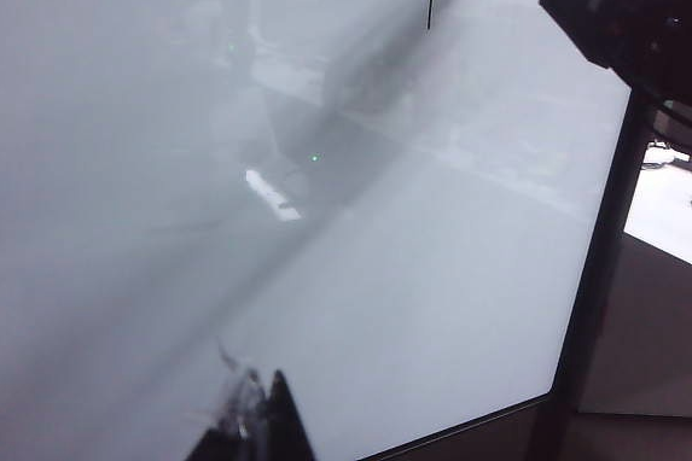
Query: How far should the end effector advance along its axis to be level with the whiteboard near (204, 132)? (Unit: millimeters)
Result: 285 mm
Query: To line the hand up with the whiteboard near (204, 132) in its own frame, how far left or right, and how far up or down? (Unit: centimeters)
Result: left 7.2 cm and down 8.2 cm
